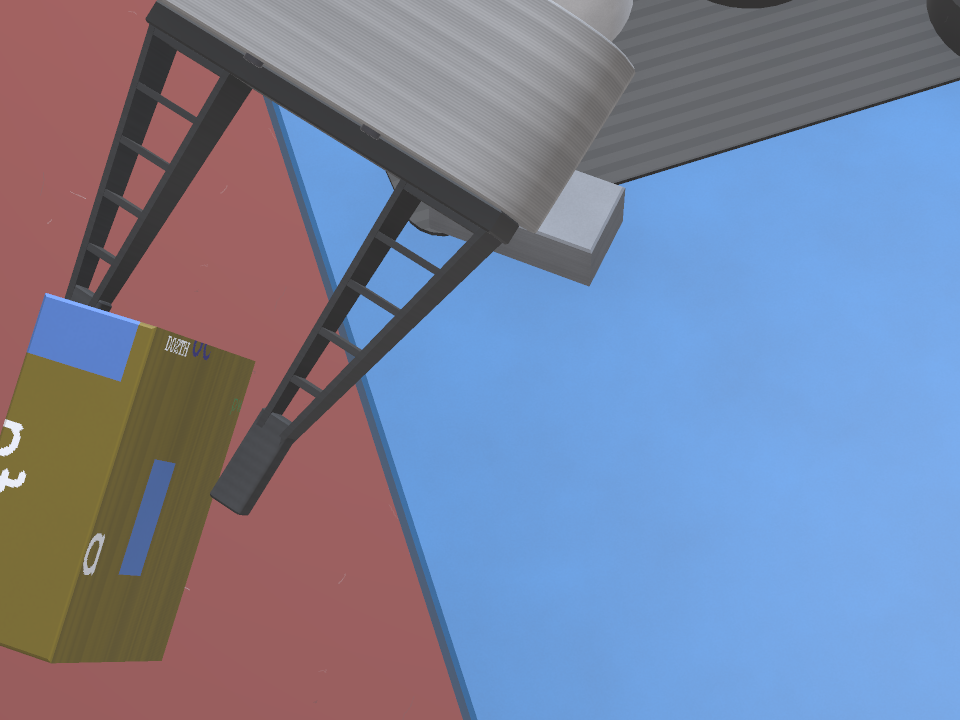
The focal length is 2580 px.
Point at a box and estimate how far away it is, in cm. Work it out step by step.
Position in the image: (108, 481)
Opposite edges: (45, 660), (150, 325)
Apparent size = √((150 − 45)² + (660 − 325)²) = 351 px
Real size ≈ 8.0 cm
Distance from the camera = focal length × real size / apparent size = 2580 × 8.0 / 351 = 58.8 cm
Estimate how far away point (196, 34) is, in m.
0.624
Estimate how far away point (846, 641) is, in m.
0.963
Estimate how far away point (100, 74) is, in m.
1.869
